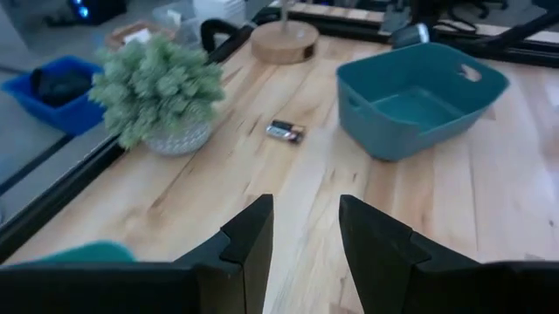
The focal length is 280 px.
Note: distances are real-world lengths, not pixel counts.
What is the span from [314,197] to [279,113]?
16.8cm

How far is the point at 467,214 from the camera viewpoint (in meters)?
0.31

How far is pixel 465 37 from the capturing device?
577mm

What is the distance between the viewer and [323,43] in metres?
0.62

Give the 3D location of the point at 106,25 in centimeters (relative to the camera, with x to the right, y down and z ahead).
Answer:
(-183.5, -140.4, 292.8)

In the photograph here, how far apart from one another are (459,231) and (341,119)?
203 millimetres

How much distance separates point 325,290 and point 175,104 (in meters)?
0.24

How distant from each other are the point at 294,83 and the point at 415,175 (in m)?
0.26

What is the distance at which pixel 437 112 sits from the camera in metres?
0.43

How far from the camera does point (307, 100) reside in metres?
0.47

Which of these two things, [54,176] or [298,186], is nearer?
[298,186]

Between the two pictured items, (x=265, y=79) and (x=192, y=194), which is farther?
(x=265, y=79)

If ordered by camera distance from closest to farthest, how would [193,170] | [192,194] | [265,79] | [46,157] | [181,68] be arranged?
[181,68] → [192,194] → [193,170] → [265,79] → [46,157]

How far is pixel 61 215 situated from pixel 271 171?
0.25 meters

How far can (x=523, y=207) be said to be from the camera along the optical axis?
1.043 feet

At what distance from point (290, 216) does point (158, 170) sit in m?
0.18

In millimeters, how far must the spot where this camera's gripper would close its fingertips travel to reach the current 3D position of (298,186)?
235

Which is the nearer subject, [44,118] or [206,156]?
[206,156]

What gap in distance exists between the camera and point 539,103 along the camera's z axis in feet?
1.49

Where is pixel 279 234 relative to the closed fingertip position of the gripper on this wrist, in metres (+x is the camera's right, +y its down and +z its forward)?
(-0.013, 0.060, 0.191)

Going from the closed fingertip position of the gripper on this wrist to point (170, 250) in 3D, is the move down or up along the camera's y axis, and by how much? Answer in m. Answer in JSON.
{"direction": "down", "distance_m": 0.074}

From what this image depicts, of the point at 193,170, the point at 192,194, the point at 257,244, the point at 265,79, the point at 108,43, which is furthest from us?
the point at 108,43

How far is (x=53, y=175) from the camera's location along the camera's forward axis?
1.50m

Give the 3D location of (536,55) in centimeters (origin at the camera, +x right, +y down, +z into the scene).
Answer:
(47.7, -19.6, 52.5)

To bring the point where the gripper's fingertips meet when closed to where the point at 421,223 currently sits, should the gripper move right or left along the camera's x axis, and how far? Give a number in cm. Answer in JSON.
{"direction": "right", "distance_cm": 14.1}

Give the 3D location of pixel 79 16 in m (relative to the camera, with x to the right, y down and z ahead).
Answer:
(-2.100, -1.491, 2.901)

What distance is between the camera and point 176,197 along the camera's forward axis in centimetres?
33.5
